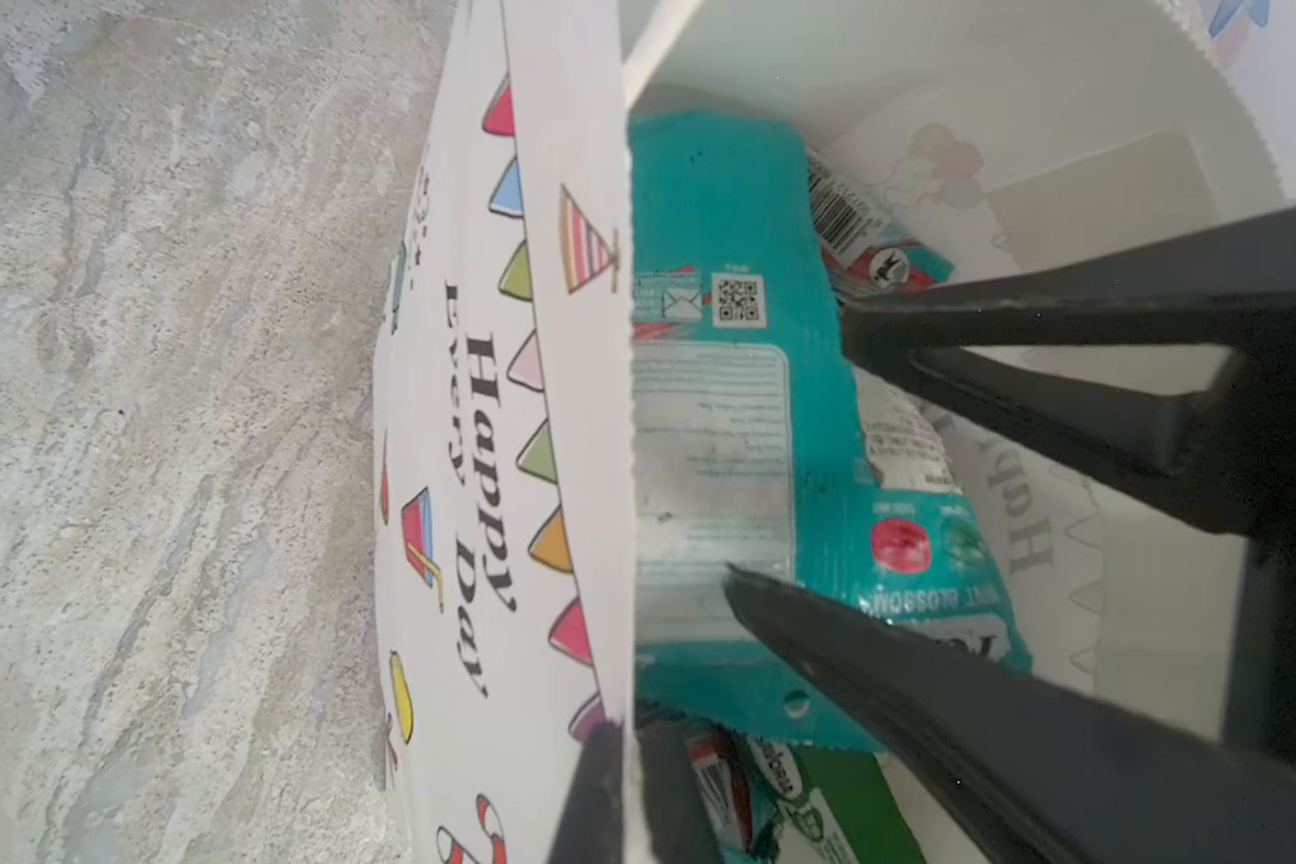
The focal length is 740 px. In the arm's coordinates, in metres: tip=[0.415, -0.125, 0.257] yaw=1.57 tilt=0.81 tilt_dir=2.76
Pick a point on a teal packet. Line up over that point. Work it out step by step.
Teal packet: pixel (725, 210)
Going straight down, the gripper lands at: (428, 616)
Error right in the picture ≈ 0.043 m
Error up in the picture ≈ 0.100 m
Picture right, in the arm's axes = (cos(yaw), sin(yaw)) = (cos(1.57), sin(1.57)) = (0.001, 1.000)
Picture up, in the arm's axes = (-sin(yaw), cos(yaw)) = (-1.000, 0.001)
Move = error right × picture right + error up × picture up = 0.043 × (0.001, 1.000) + 0.100 × (-1.000, 0.001) = (-0.100, 0.043) m
Goal = tip + move = (0.415, -0.125) + (-0.100, 0.043) = (0.315, -0.082) m
Distance to move = √((-0.100)² + 0.043²) = 0.109 m
Lined up to begin with (within 0.02 m)? 0.109 ≥ 0.02, so no
